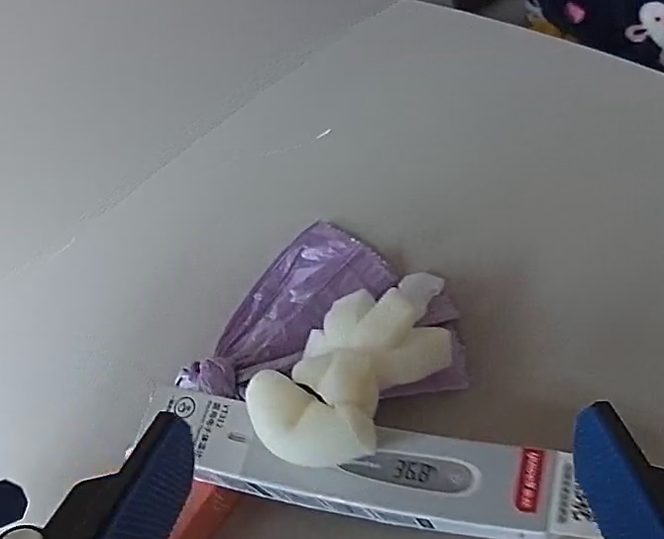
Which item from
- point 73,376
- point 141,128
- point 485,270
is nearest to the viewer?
point 485,270

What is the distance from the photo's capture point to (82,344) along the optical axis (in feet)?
1.07

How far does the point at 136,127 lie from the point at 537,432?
1.048ft

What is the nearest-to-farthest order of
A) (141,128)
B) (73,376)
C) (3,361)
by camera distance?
1. (73,376)
2. (3,361)
3. (141,128)

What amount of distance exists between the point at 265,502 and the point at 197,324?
4.23 inches

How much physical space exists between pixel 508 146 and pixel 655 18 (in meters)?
0.20

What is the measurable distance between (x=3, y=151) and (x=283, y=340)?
0.771 feet

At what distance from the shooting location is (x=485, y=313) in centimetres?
23.7

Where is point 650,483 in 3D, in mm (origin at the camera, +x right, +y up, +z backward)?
(50, -34, -82)

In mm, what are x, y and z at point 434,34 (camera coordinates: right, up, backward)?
(69, 162, -392)

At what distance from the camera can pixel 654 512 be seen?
75 mm

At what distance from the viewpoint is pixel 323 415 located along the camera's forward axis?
16.8 cm

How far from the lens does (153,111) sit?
0.39m

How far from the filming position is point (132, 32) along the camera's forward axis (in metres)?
0.35

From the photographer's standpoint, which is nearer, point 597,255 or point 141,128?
point 597,255

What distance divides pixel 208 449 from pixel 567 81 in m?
0.26

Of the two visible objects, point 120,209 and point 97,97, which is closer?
point 97,97

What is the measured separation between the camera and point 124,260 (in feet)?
1.18

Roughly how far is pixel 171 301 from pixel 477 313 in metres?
0.16

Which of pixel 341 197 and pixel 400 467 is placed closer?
pixel 400 467

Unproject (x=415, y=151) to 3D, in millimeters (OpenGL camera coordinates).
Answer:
(44, 63, -318)

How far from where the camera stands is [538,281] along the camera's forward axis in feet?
0.78

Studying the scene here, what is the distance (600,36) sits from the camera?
0.41 meters
